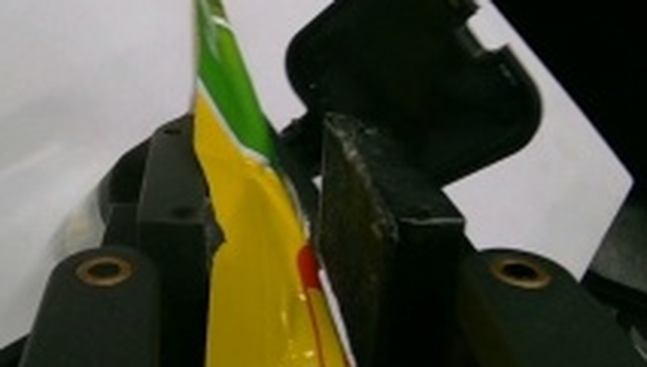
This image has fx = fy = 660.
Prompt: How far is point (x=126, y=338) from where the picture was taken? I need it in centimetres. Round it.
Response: About 6 cm from the camera.

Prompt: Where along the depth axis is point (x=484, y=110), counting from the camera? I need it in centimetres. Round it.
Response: Close to 22 cm.

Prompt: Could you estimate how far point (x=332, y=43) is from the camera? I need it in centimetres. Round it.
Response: Depth: 23 cm.

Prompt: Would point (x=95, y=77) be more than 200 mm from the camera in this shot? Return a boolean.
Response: True

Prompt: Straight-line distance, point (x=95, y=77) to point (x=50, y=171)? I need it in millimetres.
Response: About 54 mm apart.

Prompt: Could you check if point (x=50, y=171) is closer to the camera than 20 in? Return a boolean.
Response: True

